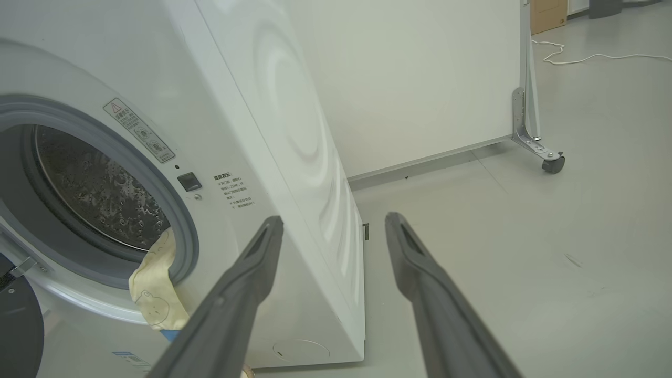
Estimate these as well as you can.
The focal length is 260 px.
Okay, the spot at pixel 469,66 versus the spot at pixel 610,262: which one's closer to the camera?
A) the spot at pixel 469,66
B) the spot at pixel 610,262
B

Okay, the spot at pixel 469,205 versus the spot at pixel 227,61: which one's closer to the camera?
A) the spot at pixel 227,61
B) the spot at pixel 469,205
A

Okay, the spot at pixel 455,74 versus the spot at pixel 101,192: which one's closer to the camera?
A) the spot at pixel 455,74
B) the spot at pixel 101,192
B

